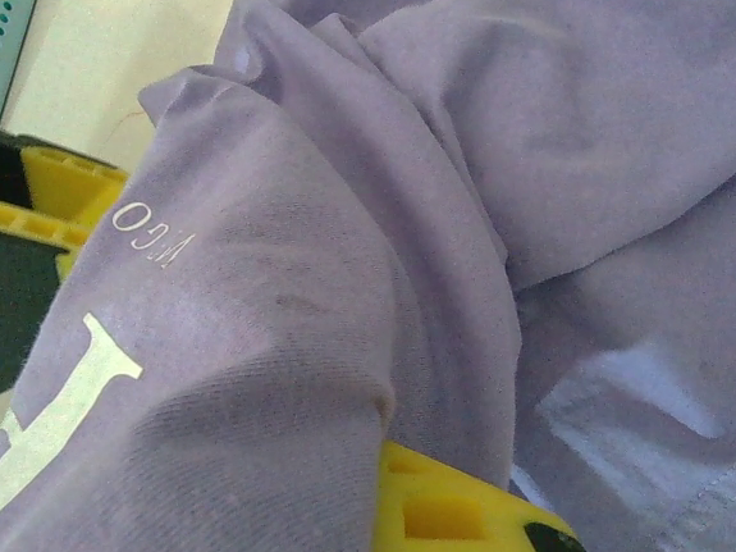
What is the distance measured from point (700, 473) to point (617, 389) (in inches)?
1.28

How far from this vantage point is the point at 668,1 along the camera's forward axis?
18.4 centimetres

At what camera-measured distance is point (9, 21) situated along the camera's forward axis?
50.9 cm

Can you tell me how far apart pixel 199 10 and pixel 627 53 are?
1.001 ft

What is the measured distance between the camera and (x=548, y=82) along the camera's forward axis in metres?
0.186

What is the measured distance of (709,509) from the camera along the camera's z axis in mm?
151

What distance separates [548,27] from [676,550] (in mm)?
185

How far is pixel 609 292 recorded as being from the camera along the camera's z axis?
0.566ft

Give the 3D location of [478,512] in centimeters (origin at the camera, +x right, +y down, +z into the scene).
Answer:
(1.5, 3.2, 6.8)

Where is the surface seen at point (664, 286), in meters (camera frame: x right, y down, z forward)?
(0.098, 0.003, 0.168)

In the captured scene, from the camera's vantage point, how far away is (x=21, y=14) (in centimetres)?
52.0

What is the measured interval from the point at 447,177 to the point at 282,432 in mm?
110

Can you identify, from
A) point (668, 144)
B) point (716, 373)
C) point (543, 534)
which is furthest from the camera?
point (668, 144)

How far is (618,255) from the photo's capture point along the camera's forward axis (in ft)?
0.576

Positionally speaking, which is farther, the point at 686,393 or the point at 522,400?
the point at 522,400

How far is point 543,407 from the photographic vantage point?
179mm

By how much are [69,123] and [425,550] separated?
1.576 feet

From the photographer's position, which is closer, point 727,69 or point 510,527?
point 510,527

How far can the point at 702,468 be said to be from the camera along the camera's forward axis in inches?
6.07

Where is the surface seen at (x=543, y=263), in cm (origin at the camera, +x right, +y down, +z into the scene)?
(6.3, -0.5, 18.1)

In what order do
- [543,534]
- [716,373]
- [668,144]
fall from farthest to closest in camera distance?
[668,144]
[716,373]
[543,534]

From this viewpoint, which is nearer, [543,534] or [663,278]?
[543,534]

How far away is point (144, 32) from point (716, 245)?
1.377ft
